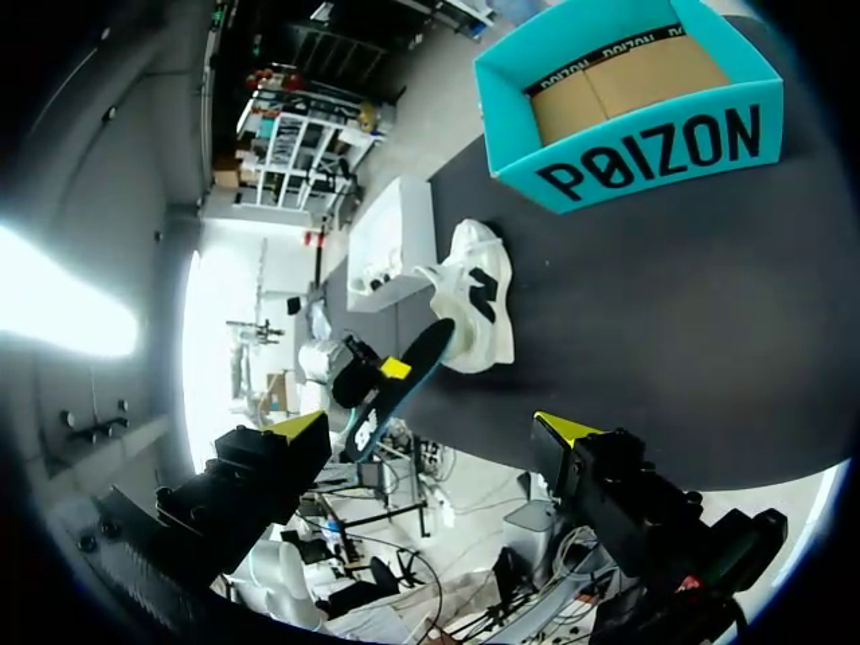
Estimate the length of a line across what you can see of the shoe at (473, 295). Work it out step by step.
Real span ≈ 14.3 cm
Endpoints: (431, 307), (509, 285)
Apparent span = √((509 − 431)² + (307 − 285)²) = 81 px
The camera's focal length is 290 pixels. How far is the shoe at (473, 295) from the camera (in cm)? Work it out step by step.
Depth = focal length × real span / apparent span = 290 × 14.3 / 81 = 51.2 cm
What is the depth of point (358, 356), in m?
0.453
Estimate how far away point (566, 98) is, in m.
0.360
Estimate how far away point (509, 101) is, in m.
0.382
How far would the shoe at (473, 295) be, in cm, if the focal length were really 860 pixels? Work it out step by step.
Depth = focal length × real span / apparent span = 860 × 14.3 / 81 = 151.8 cm
